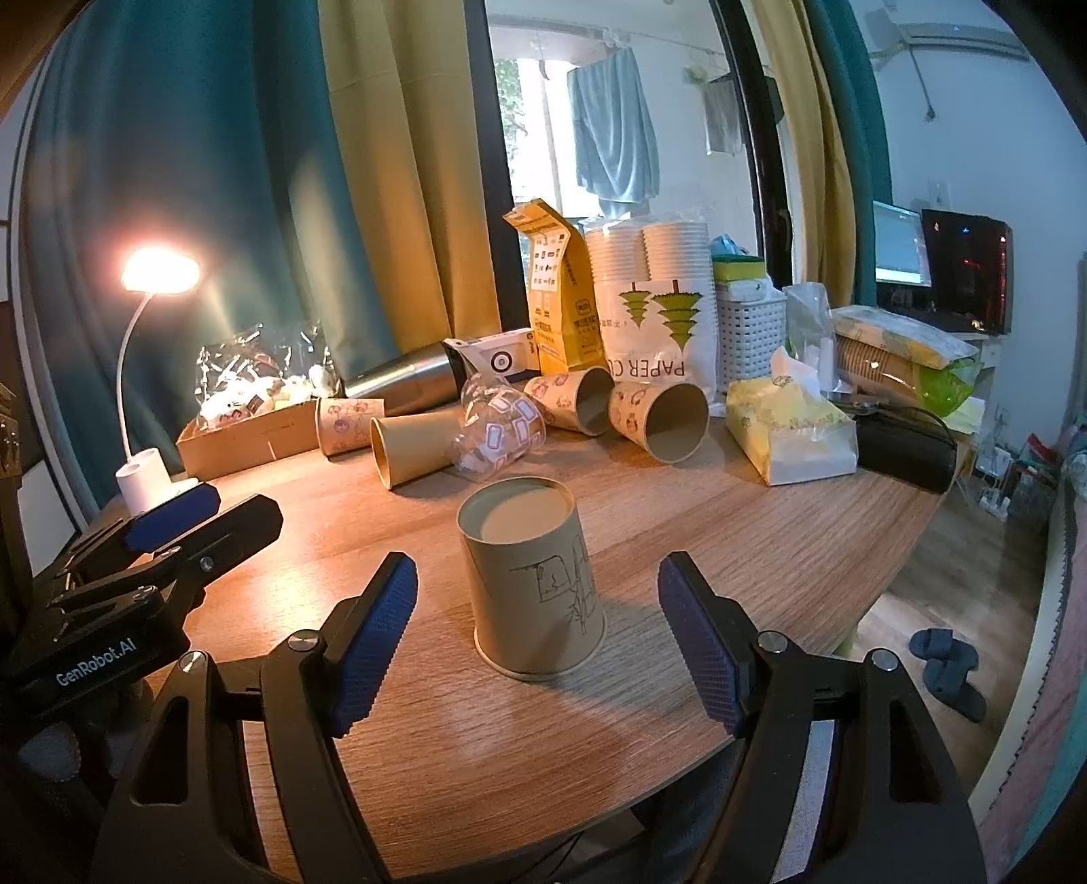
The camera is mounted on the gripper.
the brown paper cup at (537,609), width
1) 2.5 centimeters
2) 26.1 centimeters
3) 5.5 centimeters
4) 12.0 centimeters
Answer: 3) 5.5 centimeters
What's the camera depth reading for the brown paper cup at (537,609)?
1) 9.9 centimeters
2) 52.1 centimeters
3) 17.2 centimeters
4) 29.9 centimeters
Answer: 3) 17.2 centimeters
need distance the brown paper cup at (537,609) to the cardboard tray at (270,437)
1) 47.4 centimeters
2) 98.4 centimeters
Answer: 1) 47.4 centimeters
